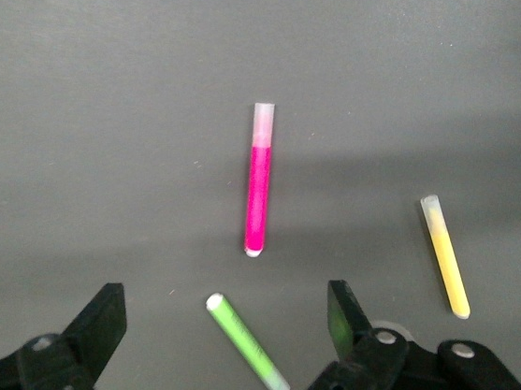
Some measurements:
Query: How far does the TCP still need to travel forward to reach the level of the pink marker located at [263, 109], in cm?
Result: Still 14.2 centimeters.
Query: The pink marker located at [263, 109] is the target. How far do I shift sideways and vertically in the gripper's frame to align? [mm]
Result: The alignment correction needed for the pink marker located at [263, 109] in the tool frame is 20 millimeters right and 99 millimeters up.
